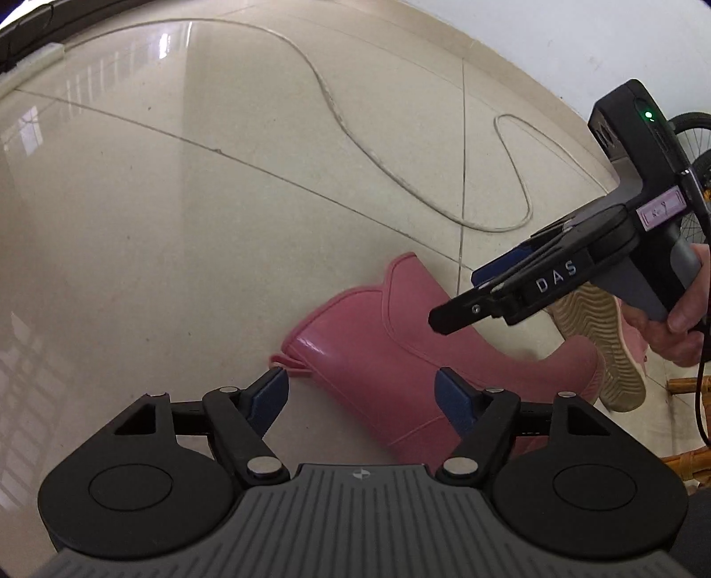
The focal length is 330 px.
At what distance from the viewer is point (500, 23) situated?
71.6cm

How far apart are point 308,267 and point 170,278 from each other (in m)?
0.108

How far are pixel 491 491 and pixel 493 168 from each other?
51.6 centimetres

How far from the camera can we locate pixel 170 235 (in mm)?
228

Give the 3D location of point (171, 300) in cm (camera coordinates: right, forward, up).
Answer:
(-13.3, 20.5, -0.5)

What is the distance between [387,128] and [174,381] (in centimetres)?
39.4

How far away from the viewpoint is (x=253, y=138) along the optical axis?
1.036 feet

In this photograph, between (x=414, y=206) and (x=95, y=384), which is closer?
(x=95, y=384)

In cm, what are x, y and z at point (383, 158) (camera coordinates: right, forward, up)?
(2.5, 37.3, 16.1)

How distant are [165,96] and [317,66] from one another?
0.253 meters

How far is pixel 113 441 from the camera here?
2.26 inches

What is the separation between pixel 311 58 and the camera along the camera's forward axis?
0.454m

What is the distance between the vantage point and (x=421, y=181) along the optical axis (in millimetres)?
378

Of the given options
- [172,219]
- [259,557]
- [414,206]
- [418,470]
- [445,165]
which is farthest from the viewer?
[445,165]

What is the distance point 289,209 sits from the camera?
28.4 centimetres

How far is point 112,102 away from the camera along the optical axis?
269mm

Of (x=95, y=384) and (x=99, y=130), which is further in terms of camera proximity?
(x=99, y=130)

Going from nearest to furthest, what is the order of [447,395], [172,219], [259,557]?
[259,557]
[447,395]
[172,219]

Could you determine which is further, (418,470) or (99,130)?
(99,130)

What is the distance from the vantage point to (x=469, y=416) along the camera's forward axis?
0.099 m

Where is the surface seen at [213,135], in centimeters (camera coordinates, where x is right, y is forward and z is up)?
(-15.7, 29.7, 16.6)

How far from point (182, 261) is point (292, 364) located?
0.113 meters

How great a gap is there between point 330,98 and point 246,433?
44.3cm
